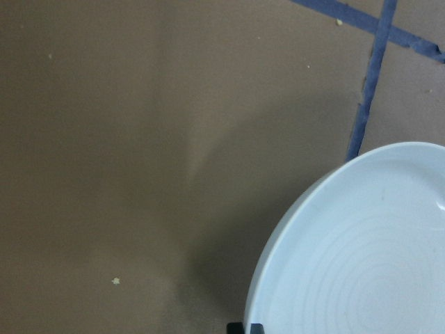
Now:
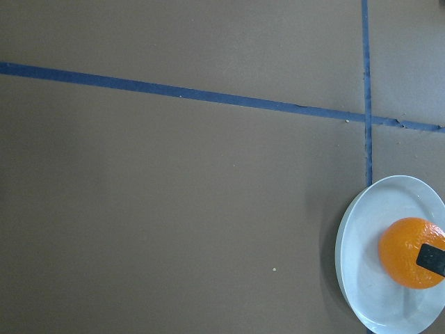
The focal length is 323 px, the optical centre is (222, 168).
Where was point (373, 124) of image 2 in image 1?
[391, 42]
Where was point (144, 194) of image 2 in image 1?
out of view
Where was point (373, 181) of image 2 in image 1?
[362, 150]
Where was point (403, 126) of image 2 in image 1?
[444, 61]
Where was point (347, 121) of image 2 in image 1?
[339, 23]
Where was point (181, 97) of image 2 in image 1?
out of view
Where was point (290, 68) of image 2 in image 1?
out of view
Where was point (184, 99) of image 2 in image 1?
out of view
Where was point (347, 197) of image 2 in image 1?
[302, 170]
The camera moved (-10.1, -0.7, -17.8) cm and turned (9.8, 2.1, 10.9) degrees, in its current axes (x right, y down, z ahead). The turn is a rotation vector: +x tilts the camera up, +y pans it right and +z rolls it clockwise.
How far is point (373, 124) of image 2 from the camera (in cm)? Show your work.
In image 1: (391, 42)
Lens distortion: small
Corrected for the turn = (391, 42) rotated by (-9.8, -2.1, -10.9) degrees = (348, 78)
Shift in y = 78 - 124 = -46 px
Pixels from centre = 78 - 168 = -90 px
Depth = (focal length * move down - pixels from centre * move ahead) / shift = (323 * (-0.7) - (-90) * (-17.8)) / (-46) = (-226.1 - 1602) / (-46) = -1828.1 / (-46) = 39.7 cm
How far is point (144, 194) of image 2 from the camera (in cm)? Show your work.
In image 1: out of view, so can't triangulate
Estimated depth: about 29.2 cm
